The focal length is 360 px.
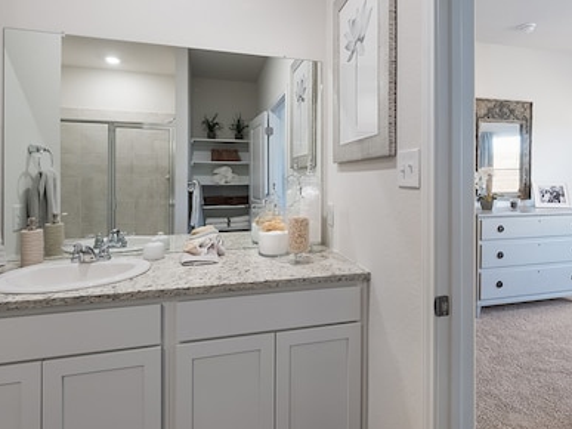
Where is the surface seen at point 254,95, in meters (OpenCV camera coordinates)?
(-0.15, -0.62, 1.92)

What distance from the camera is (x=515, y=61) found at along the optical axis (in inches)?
143

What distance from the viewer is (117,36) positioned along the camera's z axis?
1772mm

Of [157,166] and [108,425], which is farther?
[157,166]

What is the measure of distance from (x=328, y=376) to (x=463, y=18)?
4.22 ft

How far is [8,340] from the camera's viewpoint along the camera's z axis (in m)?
1.17

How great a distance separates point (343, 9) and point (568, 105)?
3.62m

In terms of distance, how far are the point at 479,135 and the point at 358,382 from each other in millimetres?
3070

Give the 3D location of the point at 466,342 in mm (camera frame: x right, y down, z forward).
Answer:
(506, 356, 968)

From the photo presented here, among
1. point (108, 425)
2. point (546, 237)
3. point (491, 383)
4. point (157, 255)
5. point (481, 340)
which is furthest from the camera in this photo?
point (546, 237)

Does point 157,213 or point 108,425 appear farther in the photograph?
point 157,213

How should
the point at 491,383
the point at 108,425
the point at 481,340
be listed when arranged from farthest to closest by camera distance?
the point at 481,340 > the point at 491,383 > the point at 108,425

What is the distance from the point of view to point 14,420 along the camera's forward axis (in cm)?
118

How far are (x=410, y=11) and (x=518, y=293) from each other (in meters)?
3.01

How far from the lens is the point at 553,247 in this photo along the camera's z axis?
3.21m

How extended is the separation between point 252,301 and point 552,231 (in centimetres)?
321

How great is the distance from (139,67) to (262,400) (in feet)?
5.21

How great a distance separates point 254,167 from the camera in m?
1.97

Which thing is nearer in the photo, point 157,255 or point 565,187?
point 157,255

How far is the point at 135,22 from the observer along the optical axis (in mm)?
1785

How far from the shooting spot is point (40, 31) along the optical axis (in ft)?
5.61

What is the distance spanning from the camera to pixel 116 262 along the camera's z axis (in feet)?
5.33

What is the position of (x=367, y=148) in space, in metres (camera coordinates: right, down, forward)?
(0.31, -0.25, 1.34)
